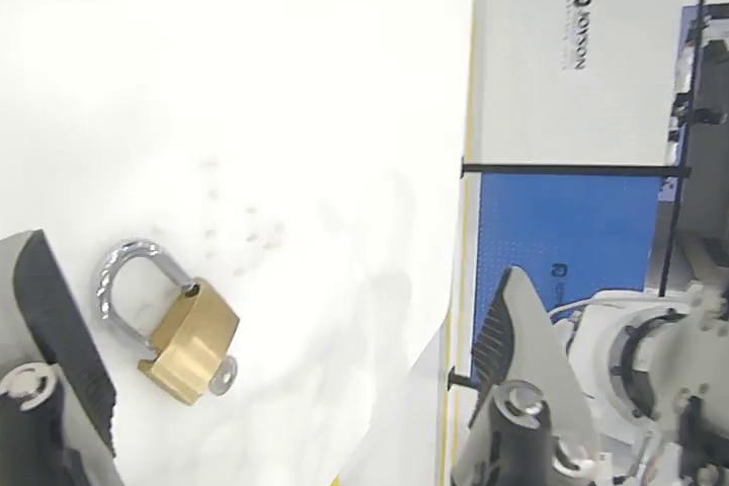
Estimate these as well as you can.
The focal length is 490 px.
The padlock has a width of 3.8 cm.
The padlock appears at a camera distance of 19.7 cm.
